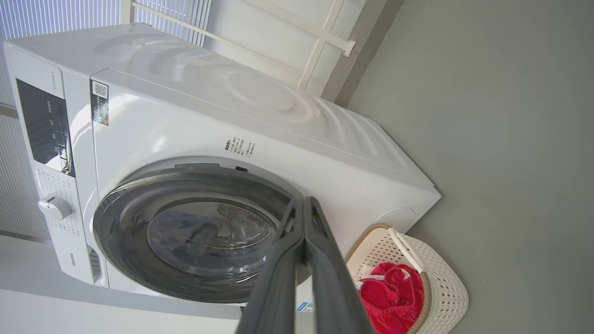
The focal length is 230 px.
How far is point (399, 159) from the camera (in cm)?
54.6
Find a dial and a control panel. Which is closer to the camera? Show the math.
Dial: pixel (55, 207), depth: about 40.3 cm
Control panel: pixel (44, 125), depth: about 33.8 cm
Depths: 33.8 < 40.3
Closer to the camera: control panel
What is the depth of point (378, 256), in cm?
52.5
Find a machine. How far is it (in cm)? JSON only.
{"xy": [232, 116], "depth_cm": 38.6}
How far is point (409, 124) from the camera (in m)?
0.640
